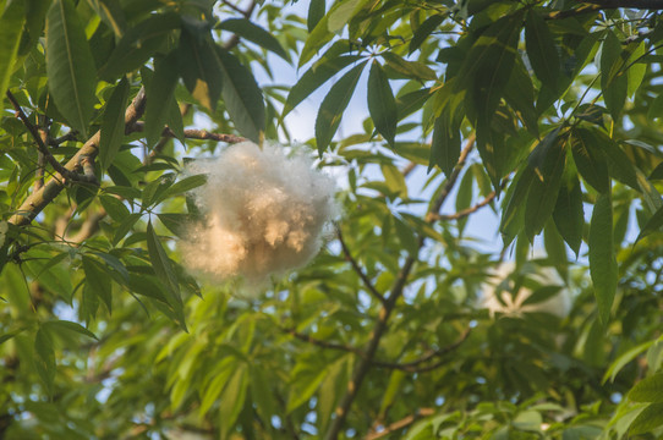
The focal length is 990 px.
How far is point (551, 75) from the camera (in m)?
0.823
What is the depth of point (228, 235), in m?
0.978
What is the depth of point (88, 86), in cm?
74.8
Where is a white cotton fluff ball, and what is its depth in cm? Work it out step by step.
Position in the image: (257, 214)
Edge pixels: (186, 265), (317, 170)
Span in the image = √((317 - 186)² + (265 - 170)²) = 162 px
Physical span ≈ 16.2 cm
Distance = focal length · physical span / span in the image = 990 · 16.2 / 162 = 99.0 cm
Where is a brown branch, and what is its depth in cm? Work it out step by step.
Position in the image: (71, 165)
Edge pixels: (14, 224), (144, 97)
Span in the image = √((144 - 14)² + (224 - 97)²) = 182 px
Physical span ≈ 17.2 cm
Distance = focal length · physical span / span in the image = 990 · 17.2 / 182 = 93.6 cm
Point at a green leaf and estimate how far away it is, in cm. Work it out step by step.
Position in the image: (603, 256)
Edge pixels: (602, 193), (604, 324)
Span in the image = √((604 - 602)² + (324 - 193)²) = 131 px
Physical span ≈ 12.3 cm
Distance = focal length · physical span / span in the image = 990 · 12.3 / 131 = 93.0 cm
